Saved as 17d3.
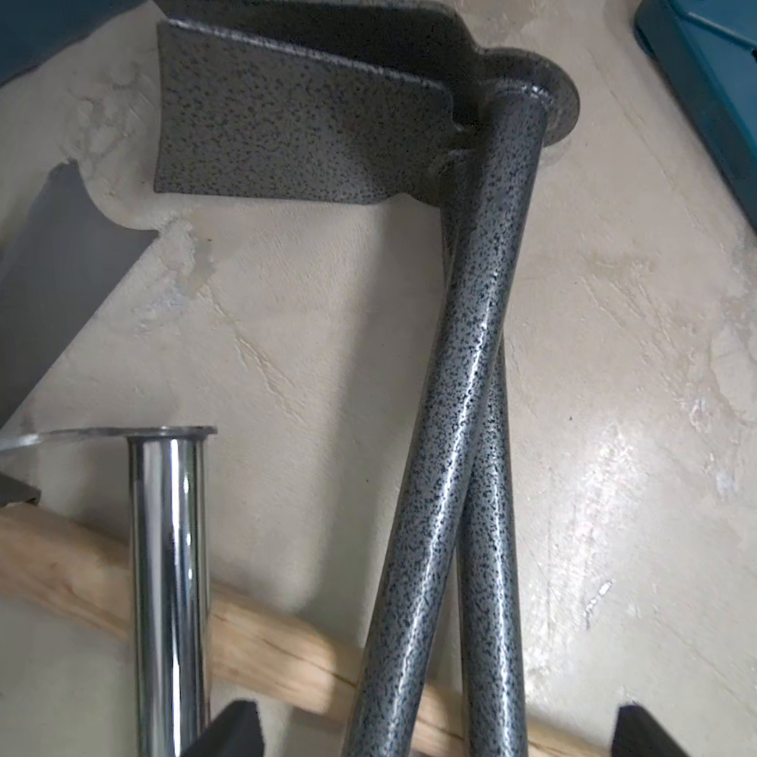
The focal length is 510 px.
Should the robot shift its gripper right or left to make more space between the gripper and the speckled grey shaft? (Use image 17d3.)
left

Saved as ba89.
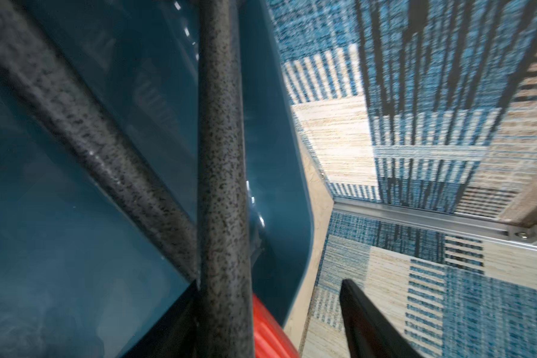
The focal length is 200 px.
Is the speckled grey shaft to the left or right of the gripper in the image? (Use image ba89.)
left

